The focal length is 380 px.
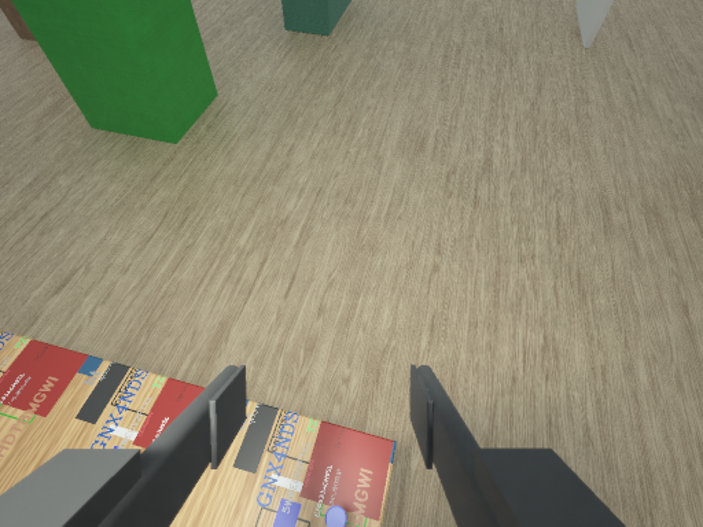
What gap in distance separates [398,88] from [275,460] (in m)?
1.993

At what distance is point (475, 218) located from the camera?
4.850 ft

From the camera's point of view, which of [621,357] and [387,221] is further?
[387,221]

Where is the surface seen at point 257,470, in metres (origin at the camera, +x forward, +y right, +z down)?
(0.420, -0.105, 0.231)

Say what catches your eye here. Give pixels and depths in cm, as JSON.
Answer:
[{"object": "cylinder", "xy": [335, 516], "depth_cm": 34.0}]

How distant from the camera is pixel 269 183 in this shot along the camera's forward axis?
1575 millimetres

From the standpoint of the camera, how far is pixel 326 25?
228.9 centimetres

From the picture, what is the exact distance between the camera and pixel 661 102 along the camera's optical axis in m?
1.977

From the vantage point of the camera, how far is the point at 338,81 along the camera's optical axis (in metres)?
2.040

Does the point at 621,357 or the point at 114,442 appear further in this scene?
the point at 621,357

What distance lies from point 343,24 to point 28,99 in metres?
1.825

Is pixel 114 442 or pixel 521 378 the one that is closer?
pixel 114 442

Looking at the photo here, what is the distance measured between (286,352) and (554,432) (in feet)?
2.582

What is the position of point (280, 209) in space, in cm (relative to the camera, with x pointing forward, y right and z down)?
(149.1, -28.0, -21.5)

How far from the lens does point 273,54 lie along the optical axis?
220.0cm

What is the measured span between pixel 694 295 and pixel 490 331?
744 mm

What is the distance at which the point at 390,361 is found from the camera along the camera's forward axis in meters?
1.137

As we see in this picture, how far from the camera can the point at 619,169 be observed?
1.662 meters
